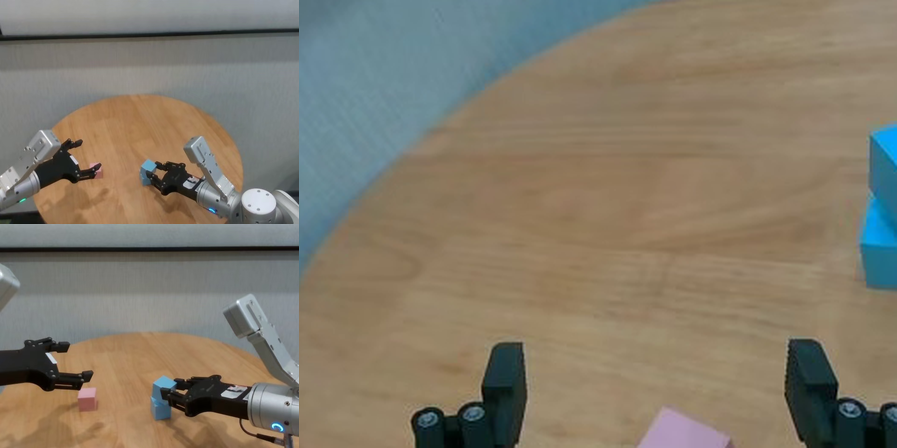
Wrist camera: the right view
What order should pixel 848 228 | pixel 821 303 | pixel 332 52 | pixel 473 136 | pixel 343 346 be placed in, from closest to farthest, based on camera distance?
pixel 821 303
pixel 848 228
pixel 343 346
pixel 332 52
pixel 473 136

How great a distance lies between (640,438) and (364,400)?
162mm

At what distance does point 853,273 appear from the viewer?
308 mm

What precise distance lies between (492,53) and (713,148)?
10.48 inches

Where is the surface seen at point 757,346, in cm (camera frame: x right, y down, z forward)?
(7.2, 5.4, 30.1)

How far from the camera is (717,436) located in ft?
0.81

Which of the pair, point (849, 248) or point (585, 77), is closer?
point (849, 248)

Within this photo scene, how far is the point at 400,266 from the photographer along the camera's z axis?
440mm

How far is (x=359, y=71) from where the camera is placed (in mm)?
503

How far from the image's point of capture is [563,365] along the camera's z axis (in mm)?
335

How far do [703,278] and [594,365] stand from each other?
0.07 m

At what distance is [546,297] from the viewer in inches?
14.63

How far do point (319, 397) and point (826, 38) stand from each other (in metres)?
0.39

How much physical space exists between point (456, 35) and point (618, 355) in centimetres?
34.5

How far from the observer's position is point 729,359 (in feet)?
0.99

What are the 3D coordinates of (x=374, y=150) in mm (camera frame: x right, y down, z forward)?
(-176, -58, 529)

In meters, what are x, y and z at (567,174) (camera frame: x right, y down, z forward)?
(-0.020, -0.033, 0.444)

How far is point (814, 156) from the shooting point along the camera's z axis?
0.37 metres

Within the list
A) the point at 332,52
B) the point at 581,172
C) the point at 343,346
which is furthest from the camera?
the point at 332,52

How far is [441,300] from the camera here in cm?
40.2

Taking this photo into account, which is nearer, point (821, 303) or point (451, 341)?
point (821, 303)

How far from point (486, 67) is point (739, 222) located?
0.32 meters

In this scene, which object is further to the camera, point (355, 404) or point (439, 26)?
point (439, 26)
